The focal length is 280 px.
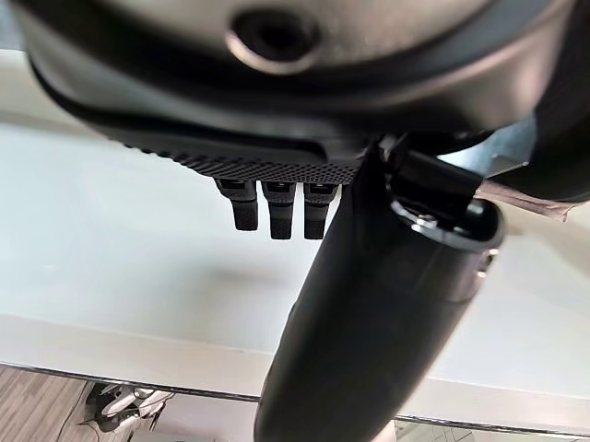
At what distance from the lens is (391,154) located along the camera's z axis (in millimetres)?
68

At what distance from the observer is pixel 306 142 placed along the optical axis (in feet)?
0.191

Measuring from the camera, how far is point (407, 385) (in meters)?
0.076

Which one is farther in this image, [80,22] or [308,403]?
[308,403]

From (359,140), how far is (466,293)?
4.3cm

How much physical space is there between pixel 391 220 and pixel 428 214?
0.50 inches

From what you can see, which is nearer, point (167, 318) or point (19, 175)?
point (167, 318)

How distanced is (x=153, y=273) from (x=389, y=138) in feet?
0.936

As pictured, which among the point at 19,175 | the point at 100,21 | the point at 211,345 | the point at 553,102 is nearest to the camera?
the point at 100,21

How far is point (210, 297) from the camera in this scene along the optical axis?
27.7 centimetres

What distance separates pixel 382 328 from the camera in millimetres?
68

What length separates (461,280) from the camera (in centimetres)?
6.3

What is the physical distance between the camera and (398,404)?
0.265 feet

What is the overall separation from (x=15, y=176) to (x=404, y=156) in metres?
0.452

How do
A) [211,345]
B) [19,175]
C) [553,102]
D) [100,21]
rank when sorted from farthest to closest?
[19,175] → [211,345] → [553,102] → [100,21]

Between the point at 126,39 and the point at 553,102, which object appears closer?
the point at 126,39

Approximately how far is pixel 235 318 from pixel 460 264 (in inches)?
9.56

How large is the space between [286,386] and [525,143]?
0.098 m

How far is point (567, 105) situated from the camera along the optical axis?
7.3 cm

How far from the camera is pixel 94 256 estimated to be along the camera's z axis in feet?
0.919

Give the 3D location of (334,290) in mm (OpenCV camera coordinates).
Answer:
(7, 15, 74)

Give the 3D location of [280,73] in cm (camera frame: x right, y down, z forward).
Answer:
(-0.5, -2.8, 5.0)

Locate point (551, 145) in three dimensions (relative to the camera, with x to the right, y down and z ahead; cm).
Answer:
(8.9, -3.2, 10.2)
